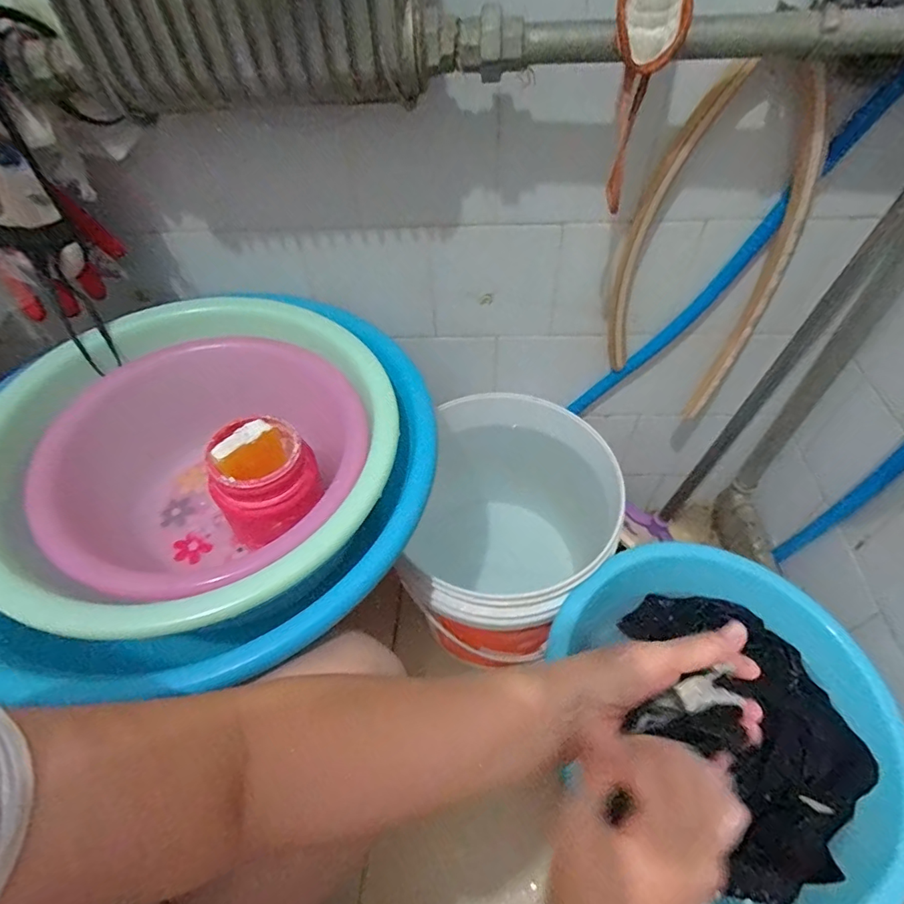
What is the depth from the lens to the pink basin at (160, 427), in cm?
49.6
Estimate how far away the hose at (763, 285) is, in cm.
54.9
